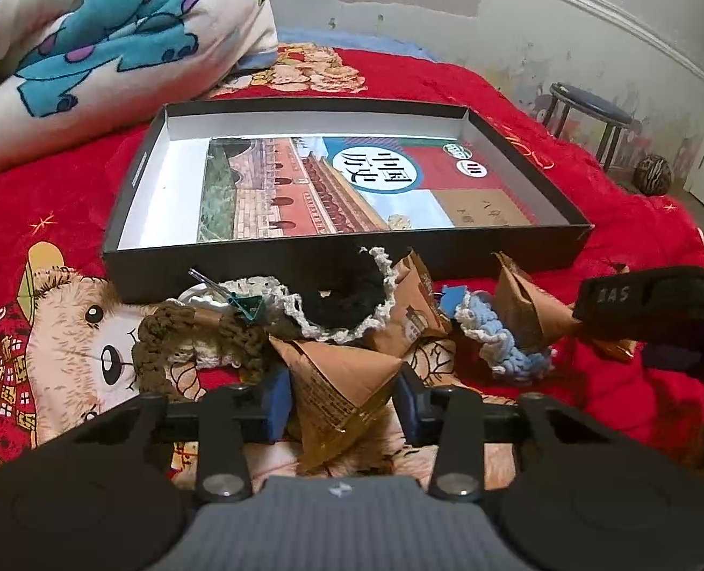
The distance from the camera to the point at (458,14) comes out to 1.058 m.
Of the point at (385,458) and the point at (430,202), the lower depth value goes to the point at (385,458).
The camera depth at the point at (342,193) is 0.302 m.
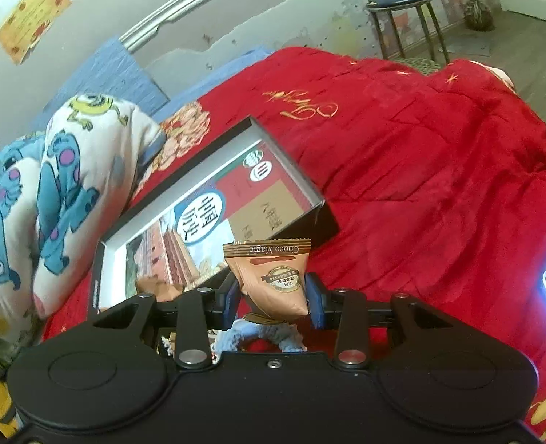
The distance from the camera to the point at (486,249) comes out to 0.142 m.
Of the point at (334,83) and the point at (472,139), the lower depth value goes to the point at (472,139).
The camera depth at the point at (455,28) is 1.169 m.
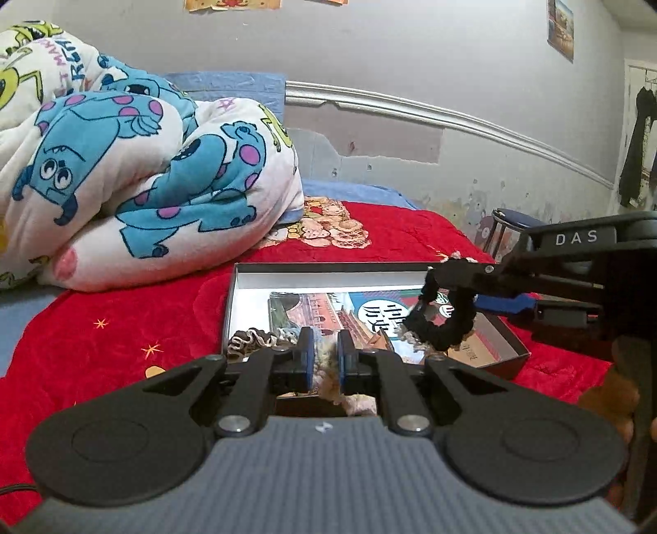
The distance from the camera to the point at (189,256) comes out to 0.396 m.
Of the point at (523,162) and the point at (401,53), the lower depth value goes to the point at (401,53).
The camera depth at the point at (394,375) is 0.084 m.
